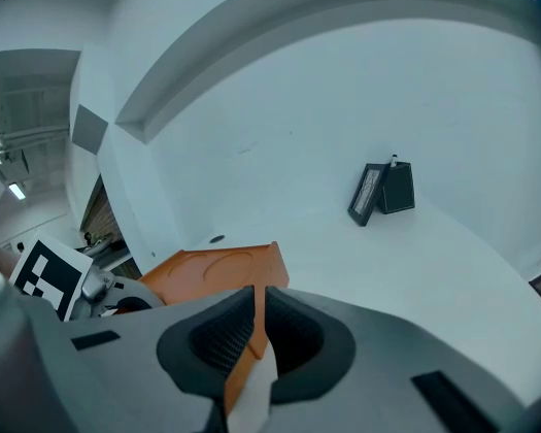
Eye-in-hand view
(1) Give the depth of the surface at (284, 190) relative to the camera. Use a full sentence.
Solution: Along the camera's viewing axis, the surface at (284, 190) is 54.1 cm out.
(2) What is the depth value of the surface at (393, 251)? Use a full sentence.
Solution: The surface at (393, 251) is at a depth of 25.6 cm.
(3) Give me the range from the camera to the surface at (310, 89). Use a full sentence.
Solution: The depth of the surface at (310, 89) is 39.0 cm.
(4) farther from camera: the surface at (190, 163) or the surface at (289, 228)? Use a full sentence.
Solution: In this photo, of the surface at (190, 163) and the surface at (289, 228), the more distant one is the surface at (190, 163).
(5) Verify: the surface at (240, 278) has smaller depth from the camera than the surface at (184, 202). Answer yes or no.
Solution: Yes.
